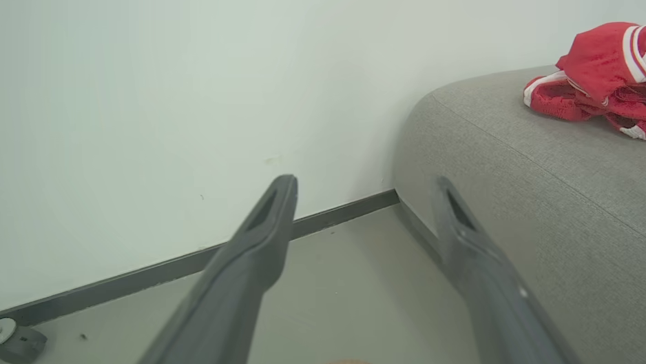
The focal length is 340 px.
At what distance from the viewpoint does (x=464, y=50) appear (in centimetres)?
65.7

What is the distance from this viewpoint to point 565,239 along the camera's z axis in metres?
0.37

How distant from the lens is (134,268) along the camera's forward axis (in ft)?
2.08

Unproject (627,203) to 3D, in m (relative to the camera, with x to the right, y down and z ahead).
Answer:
(0.345, 0.025, 0.338)

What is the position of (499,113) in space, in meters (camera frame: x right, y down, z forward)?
(0.273, -0.106, 0.489)

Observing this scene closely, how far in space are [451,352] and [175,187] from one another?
536 millimetres

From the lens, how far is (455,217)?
103mm

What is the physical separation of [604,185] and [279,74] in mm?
475

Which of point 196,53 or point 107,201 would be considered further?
point 107,201

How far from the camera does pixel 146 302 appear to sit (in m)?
0.64

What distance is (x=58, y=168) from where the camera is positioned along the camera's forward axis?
49.0 cm

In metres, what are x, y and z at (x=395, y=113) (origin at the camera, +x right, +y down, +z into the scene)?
(0.150, -0.142, 0.678)

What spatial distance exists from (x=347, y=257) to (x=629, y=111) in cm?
53.6

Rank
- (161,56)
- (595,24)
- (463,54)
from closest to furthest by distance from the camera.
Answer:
(161,56)
(463,54)
(595,24)

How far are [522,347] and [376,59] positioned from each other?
1.921 ft

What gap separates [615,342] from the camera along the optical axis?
0.34m

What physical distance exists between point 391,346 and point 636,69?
53.2cm

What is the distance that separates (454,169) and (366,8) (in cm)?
29.7

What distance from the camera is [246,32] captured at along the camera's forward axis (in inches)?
19.16

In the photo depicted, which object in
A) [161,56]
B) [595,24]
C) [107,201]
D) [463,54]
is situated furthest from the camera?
[595,24]

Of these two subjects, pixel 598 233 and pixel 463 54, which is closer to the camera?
pixel 598 233

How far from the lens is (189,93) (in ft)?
1.65

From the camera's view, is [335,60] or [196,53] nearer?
[196,53]
